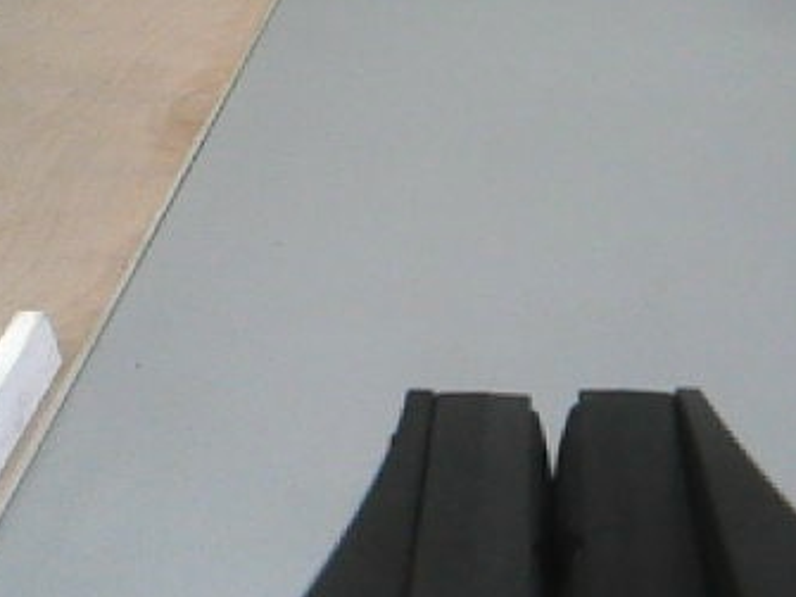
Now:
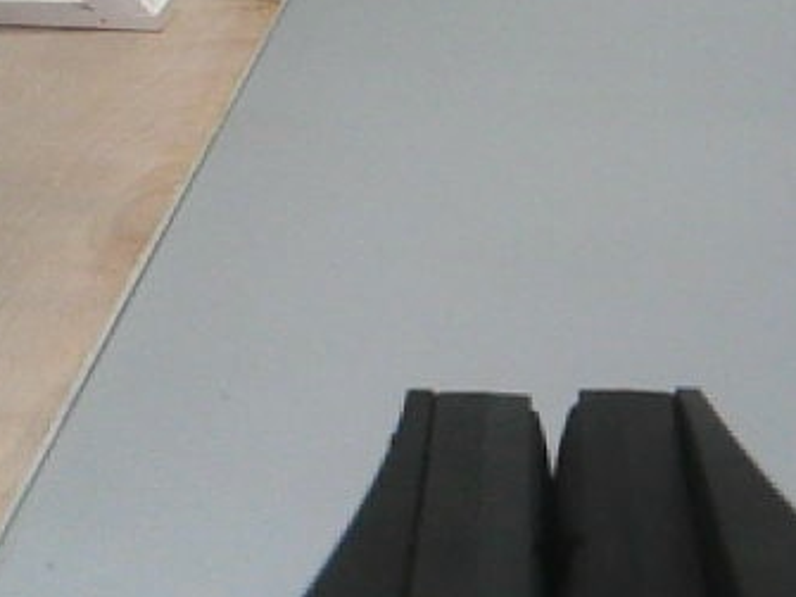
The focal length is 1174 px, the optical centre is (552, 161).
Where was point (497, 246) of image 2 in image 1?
[510, 128]
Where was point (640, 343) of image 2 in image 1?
[636, 201]
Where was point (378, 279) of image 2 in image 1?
[406, 154]
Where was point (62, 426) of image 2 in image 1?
[139, 266]
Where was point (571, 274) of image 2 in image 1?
[575, 149]
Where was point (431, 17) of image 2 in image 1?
out of view
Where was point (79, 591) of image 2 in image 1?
[163, 384]
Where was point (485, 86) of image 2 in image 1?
[496, 3]
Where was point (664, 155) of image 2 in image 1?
[656, 56]
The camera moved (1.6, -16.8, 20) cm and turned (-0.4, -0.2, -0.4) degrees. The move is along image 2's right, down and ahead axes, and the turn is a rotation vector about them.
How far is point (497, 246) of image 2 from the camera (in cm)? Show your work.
Same point in image 1: (510, 128)
Lens distortion: small
With the camera's turn undone = (510, 128) rotated by (0.4, 0.2, 0.4) degrees = (514, 120)
Shift in y = 120 - 246 = -126 px
Pixels from centre = 120 - 161 = -41 px
Depth = (focal length * move down - pixels from centre * move ahead) / shift = (1174 * (-16.8) - (-41) * 20) / (-126) = (-19723.2 - (-820)) / (-126) = -18903.2 / (-126) = 150.0 cm
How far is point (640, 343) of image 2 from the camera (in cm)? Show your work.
Same point in image 1: (636, 201)
Lens distortion: small
With the camera's turn undone = (636, 201) rotated by (0.4, 0.2, 0.4) degrees = (640, 193)
Shift in y = 193 - 343 = -150 px
Pixels from centre = 193 - 161 = 32 px
Depth = (focal length * move down - pixels from centre * move ahead) / shift = (1174 * (-16.8) - 32 * 20) / (-150) = (-19723.2 - 640) / (-150) = -20363.2 / (-150) = 135.8 cm
